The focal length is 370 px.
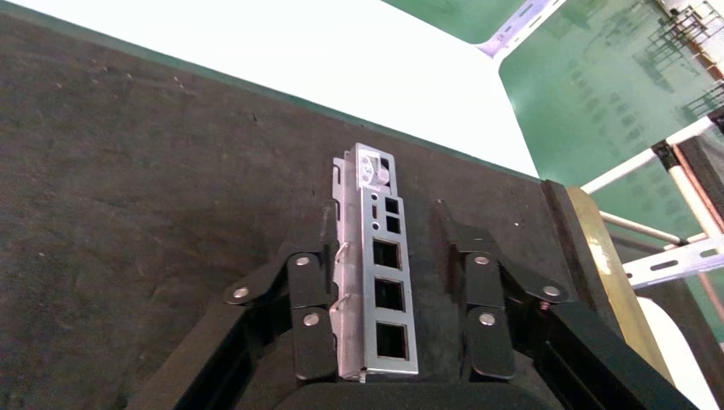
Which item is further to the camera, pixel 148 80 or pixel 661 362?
pixel 661 362

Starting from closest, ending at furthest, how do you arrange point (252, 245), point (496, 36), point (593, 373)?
point (593, 373) < point (252, 245) < point (496, 36)

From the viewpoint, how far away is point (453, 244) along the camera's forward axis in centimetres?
12.7

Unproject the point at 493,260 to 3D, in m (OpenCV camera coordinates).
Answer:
(0.041, 0.016, 0.117)

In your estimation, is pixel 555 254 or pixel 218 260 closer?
pixel 218 260

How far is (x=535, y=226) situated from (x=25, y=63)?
311 millimetres

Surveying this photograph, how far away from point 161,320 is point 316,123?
13.4cm

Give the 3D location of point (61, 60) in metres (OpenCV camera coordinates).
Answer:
(-0.134, -0.066, 0.164)

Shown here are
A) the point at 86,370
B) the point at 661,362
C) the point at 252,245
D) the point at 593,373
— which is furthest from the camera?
the point at 661,362

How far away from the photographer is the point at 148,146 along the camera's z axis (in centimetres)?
16.4

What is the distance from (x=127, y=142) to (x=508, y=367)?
169 mm

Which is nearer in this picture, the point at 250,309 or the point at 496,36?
the point at 250,309

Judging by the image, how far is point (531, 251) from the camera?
0.871ft

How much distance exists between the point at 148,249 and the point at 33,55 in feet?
0.332

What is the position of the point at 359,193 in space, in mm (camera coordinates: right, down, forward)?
(-2, -8, 194)

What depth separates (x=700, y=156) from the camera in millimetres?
771

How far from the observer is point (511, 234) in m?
0.265

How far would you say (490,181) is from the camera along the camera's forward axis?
0.283 meters

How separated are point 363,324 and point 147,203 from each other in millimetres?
102

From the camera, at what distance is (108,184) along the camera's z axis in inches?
5.84

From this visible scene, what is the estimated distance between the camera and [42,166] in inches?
5.51

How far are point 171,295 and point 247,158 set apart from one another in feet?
0.248

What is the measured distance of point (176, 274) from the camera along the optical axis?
145 millimetres
